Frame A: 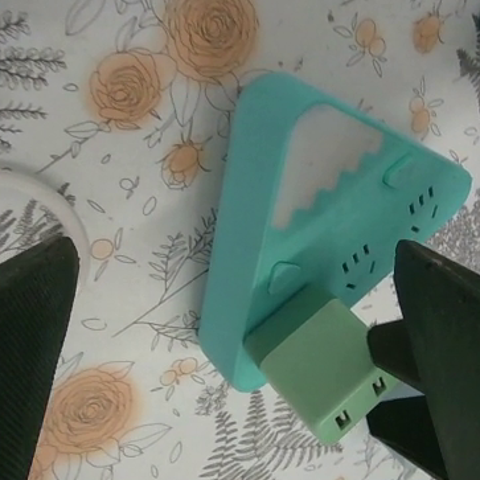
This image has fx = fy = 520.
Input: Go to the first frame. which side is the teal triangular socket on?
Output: right
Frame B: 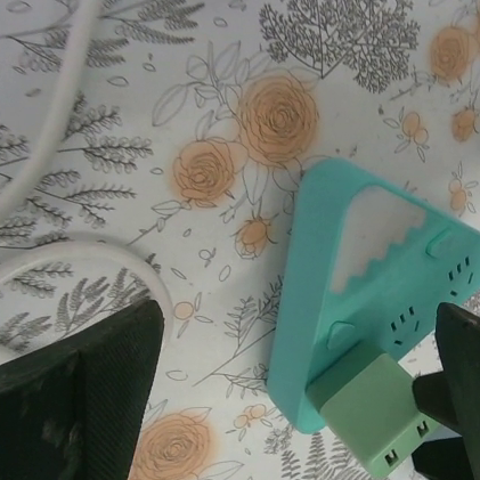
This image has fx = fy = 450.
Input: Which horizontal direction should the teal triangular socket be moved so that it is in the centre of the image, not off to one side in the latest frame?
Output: left
